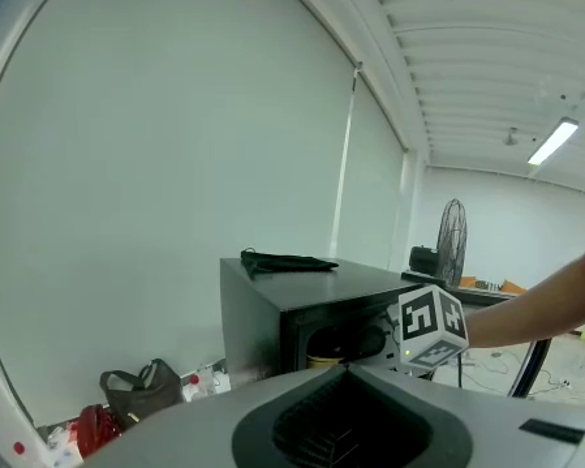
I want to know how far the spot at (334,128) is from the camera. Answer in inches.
54.5 in
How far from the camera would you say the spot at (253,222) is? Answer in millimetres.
995 mm
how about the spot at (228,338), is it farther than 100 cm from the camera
no
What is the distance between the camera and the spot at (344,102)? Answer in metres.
1.440 m
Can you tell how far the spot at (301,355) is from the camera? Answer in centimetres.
19.9 cm
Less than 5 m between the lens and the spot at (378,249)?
yes
